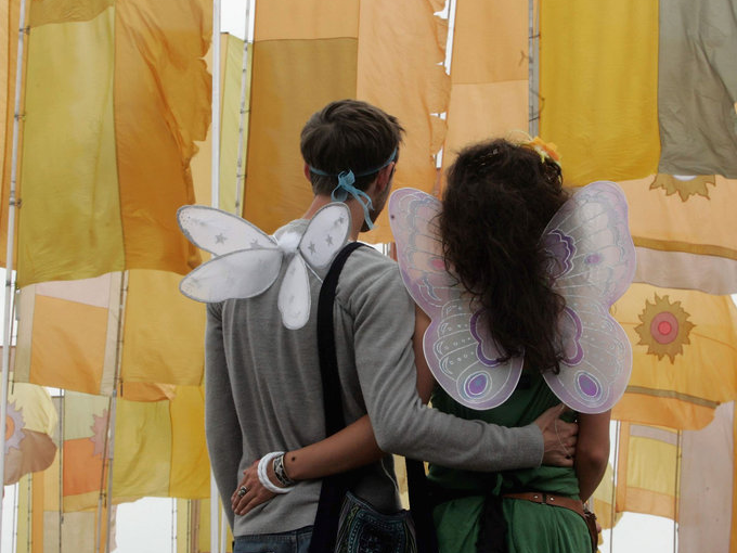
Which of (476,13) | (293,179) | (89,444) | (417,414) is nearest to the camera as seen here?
(417,414)

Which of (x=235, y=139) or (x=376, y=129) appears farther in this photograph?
(x=235, y=139)

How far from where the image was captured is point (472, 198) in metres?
2.10

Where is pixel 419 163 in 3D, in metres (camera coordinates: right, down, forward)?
(0.34, -0.76, 7.91)

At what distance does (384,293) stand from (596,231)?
392 millimetres

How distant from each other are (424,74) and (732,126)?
7.18 feet

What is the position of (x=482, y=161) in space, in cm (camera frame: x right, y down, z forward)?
(21, -21, 215)

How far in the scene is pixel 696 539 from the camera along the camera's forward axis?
10.4m

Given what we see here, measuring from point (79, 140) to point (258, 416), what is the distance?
6.01 metres

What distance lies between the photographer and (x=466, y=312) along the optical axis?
2.05 metres

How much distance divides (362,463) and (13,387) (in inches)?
440

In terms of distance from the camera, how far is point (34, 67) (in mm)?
7920

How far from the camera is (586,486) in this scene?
6.91 ft

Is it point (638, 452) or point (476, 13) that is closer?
point (476, 13)

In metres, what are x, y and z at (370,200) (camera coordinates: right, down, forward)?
(0.00, -0.14, 2.19)

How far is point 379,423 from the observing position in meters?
1.92

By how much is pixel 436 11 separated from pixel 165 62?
76.0 inches

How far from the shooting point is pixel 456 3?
33.0 feet

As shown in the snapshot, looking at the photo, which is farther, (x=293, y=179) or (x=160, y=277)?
(x=160, y=277)

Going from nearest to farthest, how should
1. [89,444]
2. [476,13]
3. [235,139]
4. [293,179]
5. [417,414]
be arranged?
[417,414]
[293,179]
[476,13]
[235,139]
[89,444]

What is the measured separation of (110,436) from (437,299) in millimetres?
11037

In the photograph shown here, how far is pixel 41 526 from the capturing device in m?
17.4

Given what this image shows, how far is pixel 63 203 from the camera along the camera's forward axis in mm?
7694
